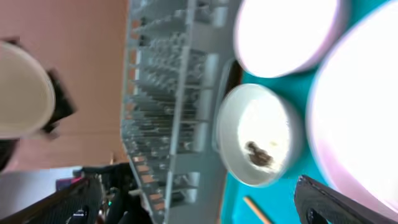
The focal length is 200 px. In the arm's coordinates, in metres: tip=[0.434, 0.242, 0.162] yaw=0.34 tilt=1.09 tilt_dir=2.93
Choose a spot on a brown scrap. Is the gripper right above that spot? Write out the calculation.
Brown scrap: pixel (260, 155)
Where the gripper would land: (353, 155)
Gap right in the picture: about -0.095 m
Gap up in the picture: about -0.012 m
Picture right, in the arm's axes = (cos(yaw), sin(yaw)) = (cos(0.34), sin(0.34)) = (0.943, 0.333)
Picture up, in the arm's axes = (-sin(yaw), cos(yaw)) = (-0.333, 0.943)
Move = gap right * picture right + gap up * picture up = -0.095 * (0.943, 0.333) + (-0.012) * (-0.333, 0.943) = (-0.086, -0.043) m
New position = tip + move = (0.434, 0.242) + (-0.086, -0.043) = (0.348, 0.199) m
Distance to move = sqrt((-0.086)^2 + (-0.043)^2) = 0.096 m
Lined up (within 0.02 m)? 0.096 >= 0.02, so no
